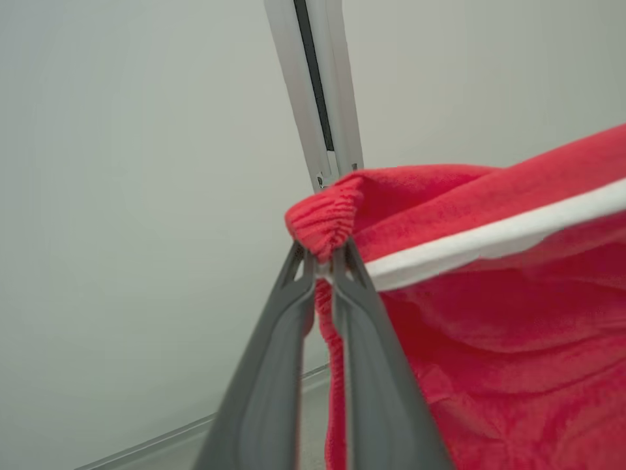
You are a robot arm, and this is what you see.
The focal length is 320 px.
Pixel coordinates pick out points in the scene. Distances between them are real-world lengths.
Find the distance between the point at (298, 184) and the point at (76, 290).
13.9 in
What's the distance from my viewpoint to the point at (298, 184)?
17.8 in
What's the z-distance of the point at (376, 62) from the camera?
15.1 in
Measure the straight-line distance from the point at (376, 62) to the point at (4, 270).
21.8 in
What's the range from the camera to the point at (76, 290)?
17.8 in
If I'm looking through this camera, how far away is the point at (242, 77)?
14.2 in
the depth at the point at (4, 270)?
16.1 in
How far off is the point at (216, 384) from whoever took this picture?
24.7 in
